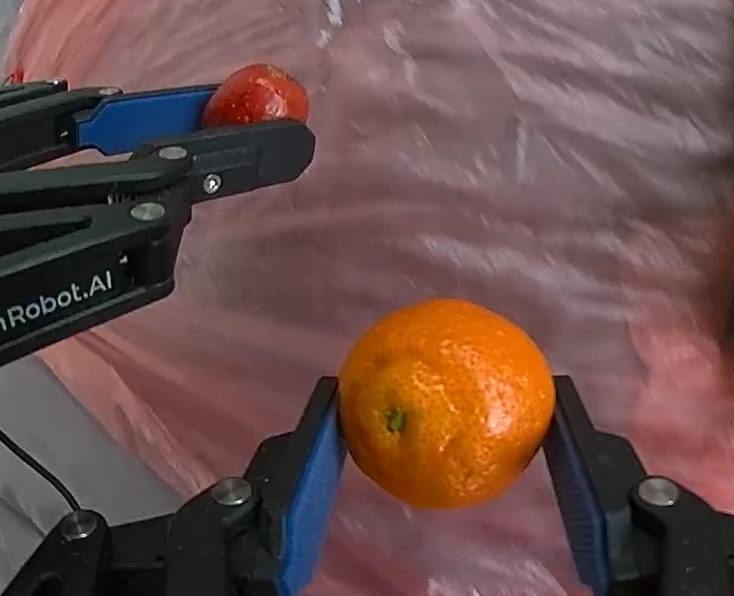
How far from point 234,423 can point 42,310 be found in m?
0.120

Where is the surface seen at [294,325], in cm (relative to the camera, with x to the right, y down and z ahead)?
(-2.5, 1.0, 18.5)

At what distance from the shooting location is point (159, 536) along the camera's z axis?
79 mm

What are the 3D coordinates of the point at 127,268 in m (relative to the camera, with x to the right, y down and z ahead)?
(-0.045, -0.005, 0.092)

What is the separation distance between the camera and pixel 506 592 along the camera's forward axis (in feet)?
0.463

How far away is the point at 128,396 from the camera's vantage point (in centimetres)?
21.8

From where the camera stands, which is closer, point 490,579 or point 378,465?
point 378,465

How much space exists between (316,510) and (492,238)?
99 millimetres

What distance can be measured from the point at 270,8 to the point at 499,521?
0.225 m

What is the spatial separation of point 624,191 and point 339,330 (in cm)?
10.0

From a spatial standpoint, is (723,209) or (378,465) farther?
(723,209)

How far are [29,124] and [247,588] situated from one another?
0.460 feet

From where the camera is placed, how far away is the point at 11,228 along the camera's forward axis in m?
0.081

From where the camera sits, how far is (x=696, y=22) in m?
0.133

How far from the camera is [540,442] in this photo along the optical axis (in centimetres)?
10.3

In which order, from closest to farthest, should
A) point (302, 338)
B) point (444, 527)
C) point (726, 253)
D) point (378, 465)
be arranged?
point (378, 465), point (726, 253), point (444, 527), point (302, 338)

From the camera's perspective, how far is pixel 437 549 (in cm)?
15.2

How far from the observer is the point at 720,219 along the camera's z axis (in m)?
0.129

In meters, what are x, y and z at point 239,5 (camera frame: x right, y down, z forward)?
(-0.066, -0.138, 0.225)

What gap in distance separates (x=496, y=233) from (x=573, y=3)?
0.283 ft

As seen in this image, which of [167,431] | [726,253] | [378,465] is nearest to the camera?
[378,465]

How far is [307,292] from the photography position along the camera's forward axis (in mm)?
185
